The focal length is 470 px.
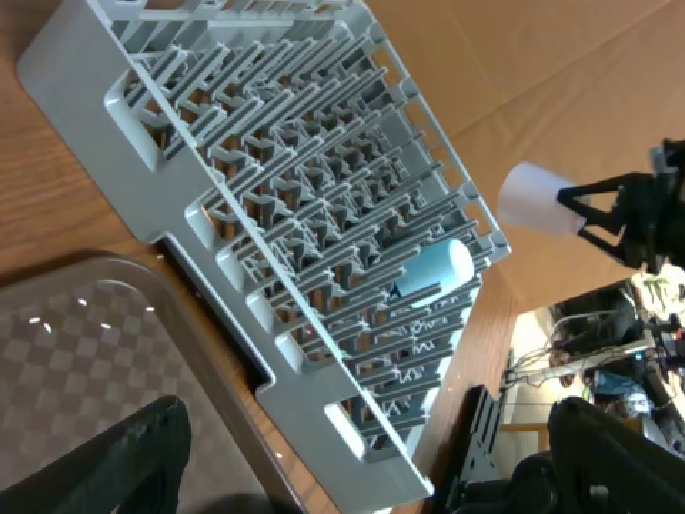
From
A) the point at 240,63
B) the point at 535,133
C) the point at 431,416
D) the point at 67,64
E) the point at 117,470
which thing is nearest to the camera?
the point at 117,470

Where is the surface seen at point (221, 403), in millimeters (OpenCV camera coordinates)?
(-95, 116, 374)

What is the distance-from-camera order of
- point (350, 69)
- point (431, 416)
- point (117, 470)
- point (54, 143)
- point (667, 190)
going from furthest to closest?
1. point (350, 69)
2. point (431, 416)
3. point (667, 190)
4. point (54, 143)
5. point (117, 470)

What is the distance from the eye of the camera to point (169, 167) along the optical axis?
0.342 m

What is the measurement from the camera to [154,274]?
0.373 metres

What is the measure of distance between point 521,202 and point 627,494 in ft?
1.597

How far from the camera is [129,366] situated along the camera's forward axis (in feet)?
1.101

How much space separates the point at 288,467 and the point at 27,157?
316 millimetres

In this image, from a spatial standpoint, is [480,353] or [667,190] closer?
[667,190]

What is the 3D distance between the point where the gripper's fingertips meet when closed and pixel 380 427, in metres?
0.290

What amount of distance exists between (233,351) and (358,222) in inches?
10.06

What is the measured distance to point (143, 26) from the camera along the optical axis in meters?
0.404

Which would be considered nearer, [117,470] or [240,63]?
[117,470]

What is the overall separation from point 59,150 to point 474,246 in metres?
0.589

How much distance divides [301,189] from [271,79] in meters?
0.159

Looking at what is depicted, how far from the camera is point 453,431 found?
1.988ft

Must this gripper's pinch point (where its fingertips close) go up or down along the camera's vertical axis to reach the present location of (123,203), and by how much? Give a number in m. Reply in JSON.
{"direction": "up", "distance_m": 0.076}

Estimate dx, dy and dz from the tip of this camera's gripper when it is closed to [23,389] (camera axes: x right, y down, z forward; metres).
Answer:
(-0.195, 0.045, 0.192)

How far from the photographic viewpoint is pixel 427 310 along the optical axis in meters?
0.497

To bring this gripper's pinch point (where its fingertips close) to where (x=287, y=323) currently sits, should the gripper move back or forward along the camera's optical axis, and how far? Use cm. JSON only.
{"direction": "forward", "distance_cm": 26.7}

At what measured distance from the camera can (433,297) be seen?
23.41 inches

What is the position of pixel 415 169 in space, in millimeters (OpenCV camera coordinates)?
(119, -141, 742)

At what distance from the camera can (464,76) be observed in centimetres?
83.2

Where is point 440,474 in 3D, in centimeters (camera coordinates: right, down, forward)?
(11.8, 26.3, 55.0)

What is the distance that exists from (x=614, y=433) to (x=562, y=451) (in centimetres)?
2.1

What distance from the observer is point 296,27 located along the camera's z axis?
0.613 meters

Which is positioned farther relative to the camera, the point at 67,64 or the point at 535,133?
the point at 535,133
